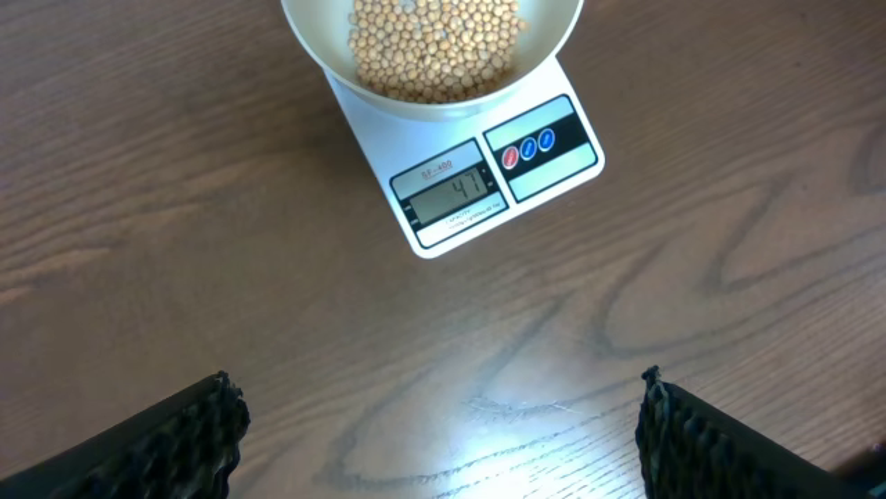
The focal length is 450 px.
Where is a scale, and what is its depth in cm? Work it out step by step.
Location: (476, 175)
Endpoints: (374, 170), (565, 75)
Size in the image = √((565 − 374)² + (170 − 75)²) = 213 px
Physical size ≈ 15.0 cm
Distance = focal length × physical size / size in the image = 450 × 15.0 / 213 = 31.7 cm
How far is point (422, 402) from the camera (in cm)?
31.6
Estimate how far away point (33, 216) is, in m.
0.324
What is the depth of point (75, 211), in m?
0.325
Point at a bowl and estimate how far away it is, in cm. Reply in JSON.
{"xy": [431, 51], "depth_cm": 29.0}
